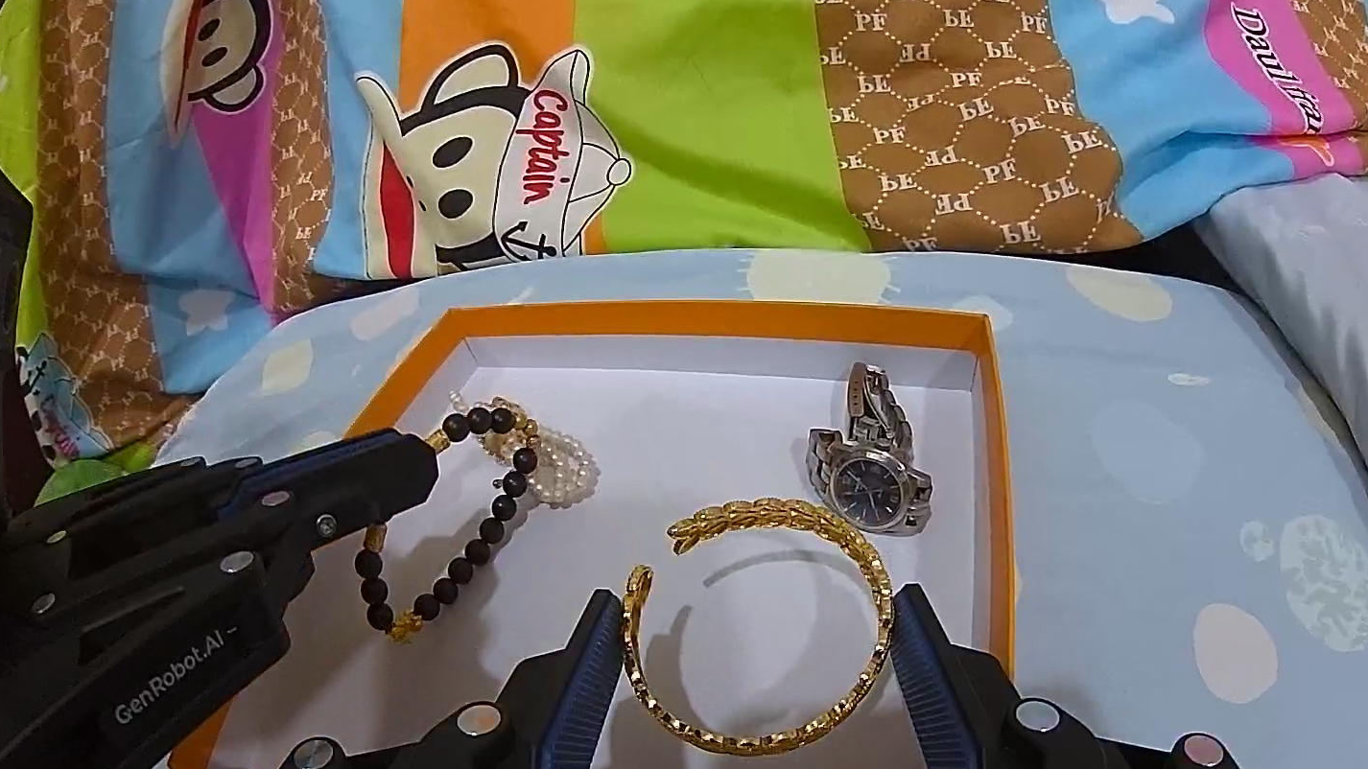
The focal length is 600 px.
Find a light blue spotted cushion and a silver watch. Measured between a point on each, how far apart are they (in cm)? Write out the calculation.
Light blue spotted cushion: at (1215, 575), depth ≈ 13.0 cm
Silver watch: at (863, 472), depth ≈ 15.3 cm
Gap in the image plane ≈ 10.7 cm
Depth gap = 15.3 - 13.0 = 2.3 cm
Straight-line distance = √(gap in the image plane² + depth gap²) = √(10.7² + 2.3²) = 10.9 cm
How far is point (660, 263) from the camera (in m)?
0.268
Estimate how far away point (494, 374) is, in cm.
22.9
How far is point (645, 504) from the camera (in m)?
0.176
